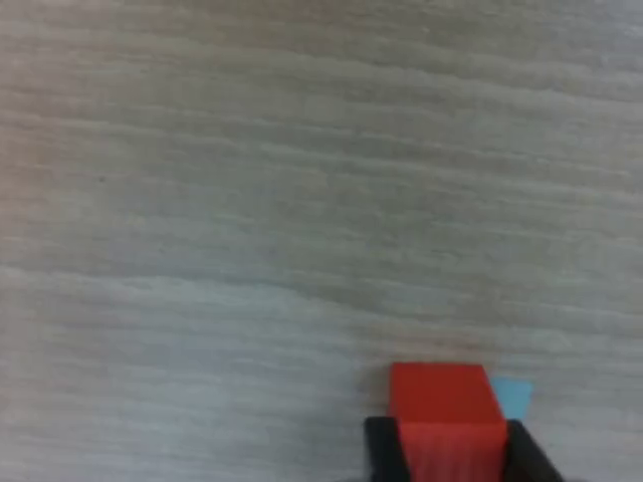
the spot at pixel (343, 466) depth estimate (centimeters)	18
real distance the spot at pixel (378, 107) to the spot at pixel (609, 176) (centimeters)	6
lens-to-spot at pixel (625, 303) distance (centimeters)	16
